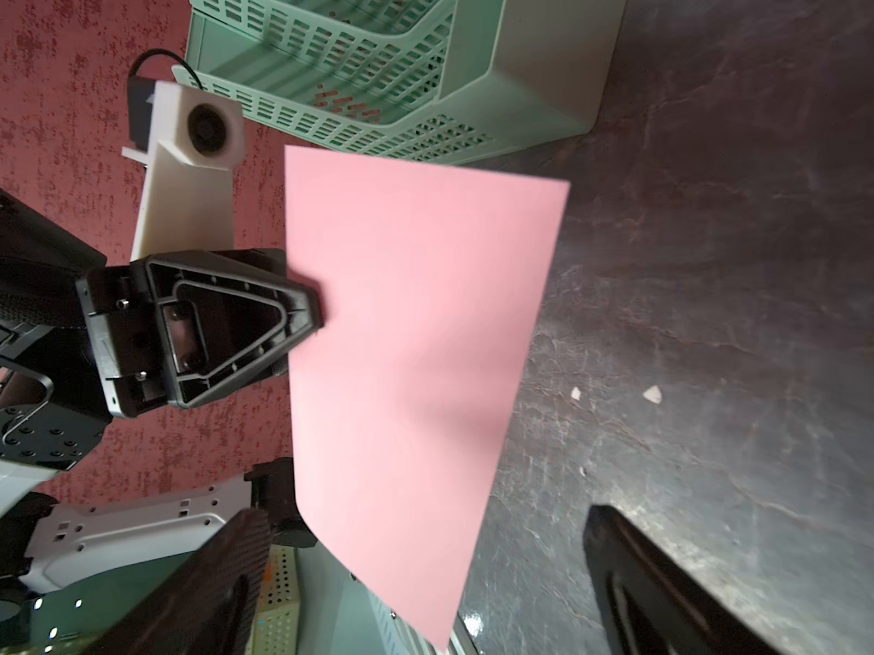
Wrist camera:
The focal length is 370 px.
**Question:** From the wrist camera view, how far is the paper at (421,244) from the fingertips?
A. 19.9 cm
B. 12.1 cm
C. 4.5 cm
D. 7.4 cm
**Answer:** D

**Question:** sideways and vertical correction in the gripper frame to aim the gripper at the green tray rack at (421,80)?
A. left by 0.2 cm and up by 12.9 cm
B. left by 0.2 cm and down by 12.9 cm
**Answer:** A

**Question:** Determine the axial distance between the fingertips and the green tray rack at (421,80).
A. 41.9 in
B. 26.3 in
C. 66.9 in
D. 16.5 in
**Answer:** D

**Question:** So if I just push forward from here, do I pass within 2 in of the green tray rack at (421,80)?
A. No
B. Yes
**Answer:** A

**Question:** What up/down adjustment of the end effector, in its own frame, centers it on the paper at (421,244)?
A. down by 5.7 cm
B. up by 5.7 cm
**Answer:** B

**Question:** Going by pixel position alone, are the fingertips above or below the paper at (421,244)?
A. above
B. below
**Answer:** B

